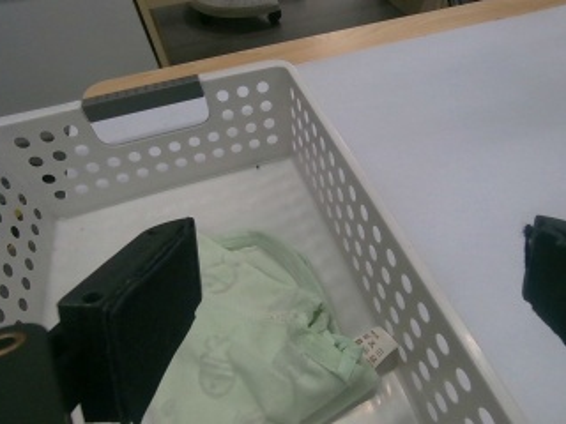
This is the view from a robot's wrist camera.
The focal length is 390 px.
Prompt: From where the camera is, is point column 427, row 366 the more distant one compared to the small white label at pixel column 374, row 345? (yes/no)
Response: No.

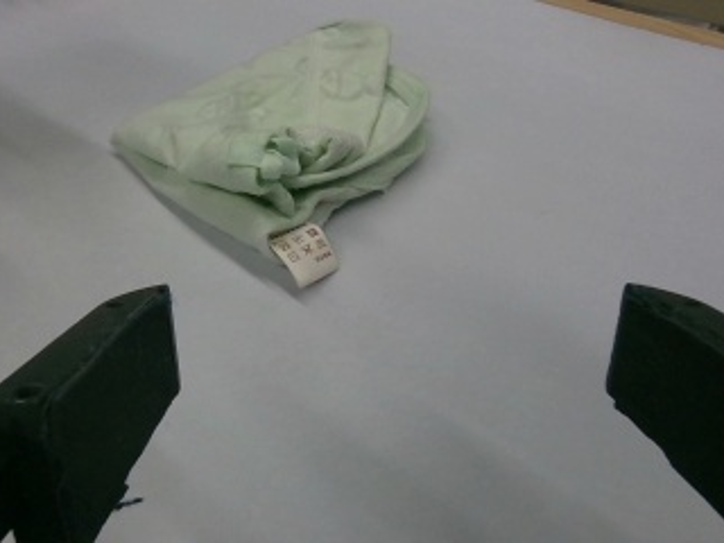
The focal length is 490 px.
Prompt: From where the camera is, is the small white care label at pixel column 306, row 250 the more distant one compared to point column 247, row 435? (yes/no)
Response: Yes.

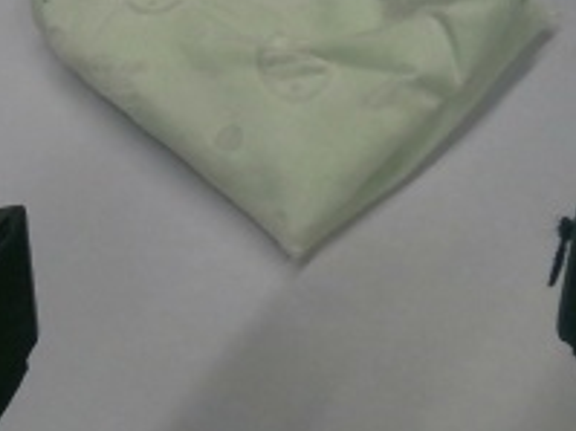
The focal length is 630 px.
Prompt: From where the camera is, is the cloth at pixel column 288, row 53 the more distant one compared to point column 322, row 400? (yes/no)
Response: Yes.

